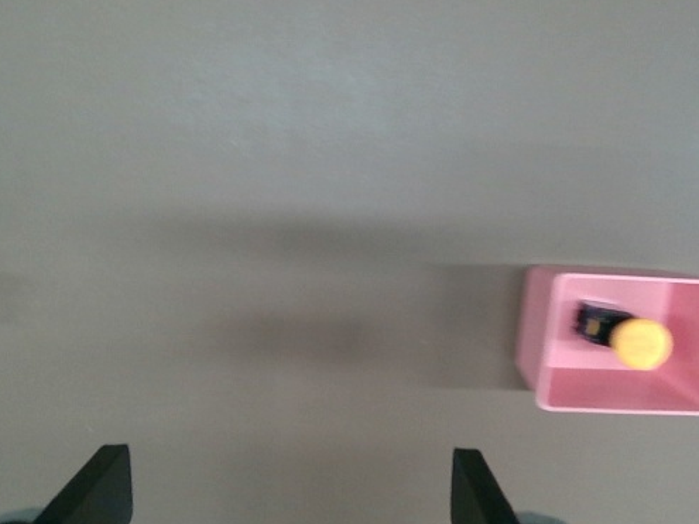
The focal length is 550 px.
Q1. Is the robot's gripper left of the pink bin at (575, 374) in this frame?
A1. yep

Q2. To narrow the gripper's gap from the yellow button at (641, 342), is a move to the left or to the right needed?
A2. right

